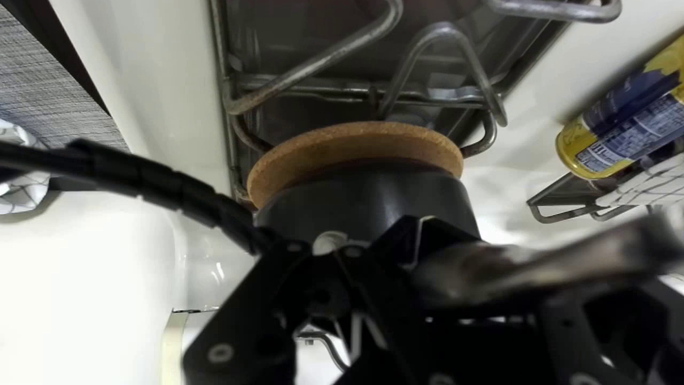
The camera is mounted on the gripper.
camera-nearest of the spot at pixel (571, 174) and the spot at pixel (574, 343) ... the spot at pixel (574, 343)
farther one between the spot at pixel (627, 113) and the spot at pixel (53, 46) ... the spot at pixel (53, 46)
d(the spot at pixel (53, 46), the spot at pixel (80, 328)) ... 18 inches
